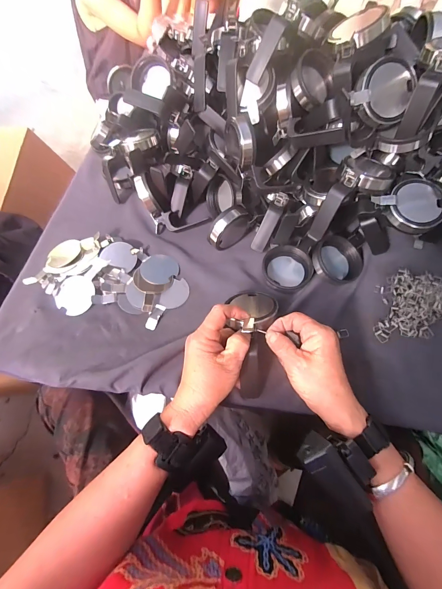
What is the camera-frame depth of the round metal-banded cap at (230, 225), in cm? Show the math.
Edge pixels: (212, 245), (247, 210)
Physical size across the view ≈ 7.4 cm
Size in pixels = √((247 − 212)² + (245 − 210)²) = 49 px
Focal length ≈ 280 px
Depth = focal length × physical size / size in pixels = 280 × 7.4 / 49 = 42.3 cm
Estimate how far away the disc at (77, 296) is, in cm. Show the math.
Edge pixels: (55, 296), (93, 295)
Physical size across the view ≈ 5.5 cm
Size in pixels = √((93 − 55)² + (296 − 295)²) = 38 px
Depth = focal length × physical size / size in pixels = 280 × 5.5 / 38 = 40.5 cm
